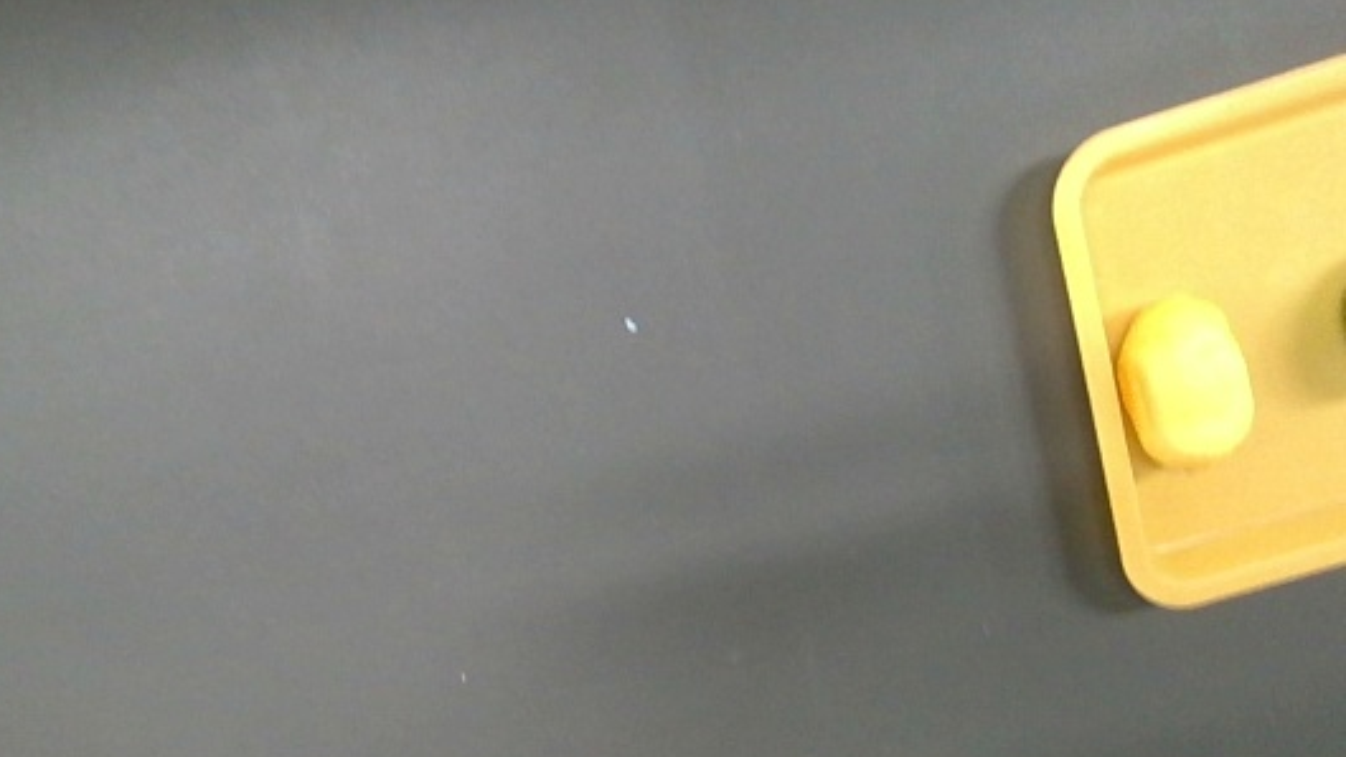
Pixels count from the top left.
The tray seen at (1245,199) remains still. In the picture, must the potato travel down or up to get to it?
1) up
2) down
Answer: 1
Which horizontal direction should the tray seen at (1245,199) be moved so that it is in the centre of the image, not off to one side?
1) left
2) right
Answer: 1
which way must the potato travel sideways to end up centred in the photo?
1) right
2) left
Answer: 2
